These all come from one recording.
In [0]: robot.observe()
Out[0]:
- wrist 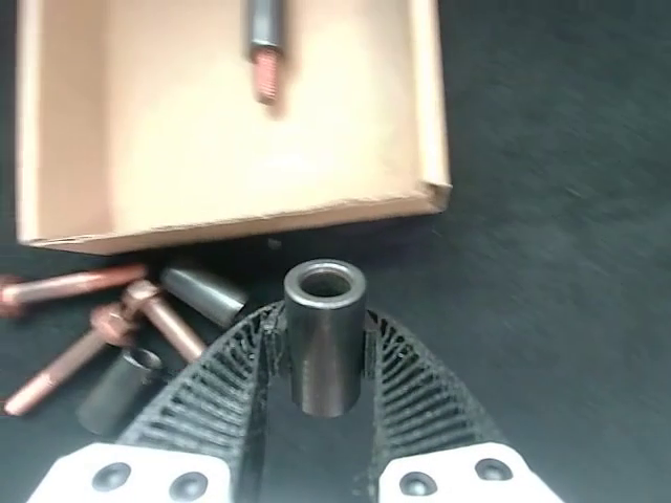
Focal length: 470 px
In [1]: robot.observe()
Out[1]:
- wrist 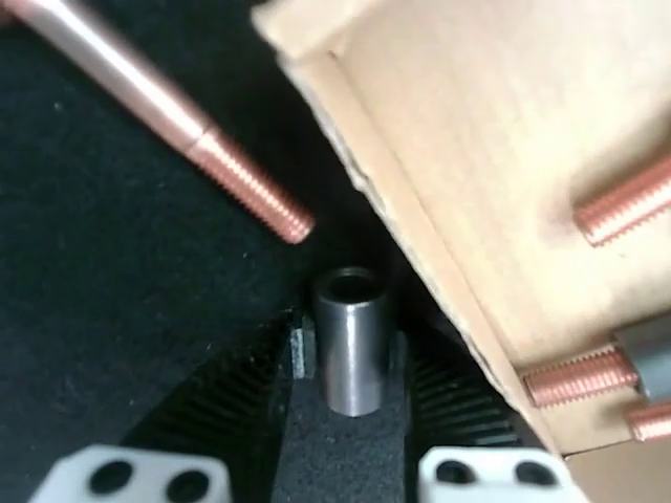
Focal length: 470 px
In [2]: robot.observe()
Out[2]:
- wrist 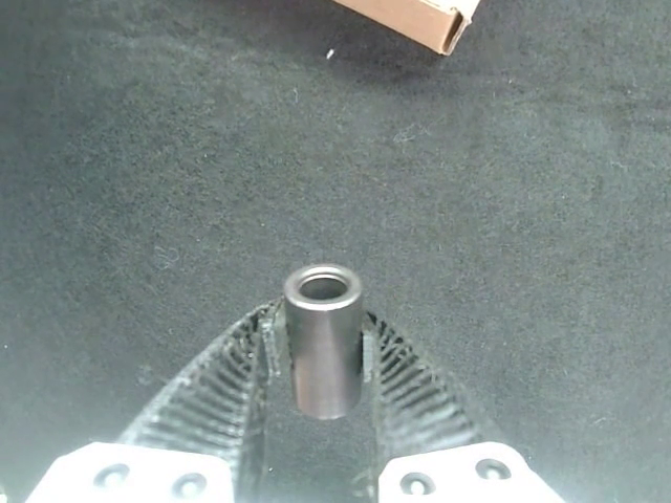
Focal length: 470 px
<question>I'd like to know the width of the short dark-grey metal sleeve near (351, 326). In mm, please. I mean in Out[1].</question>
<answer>18</answer>
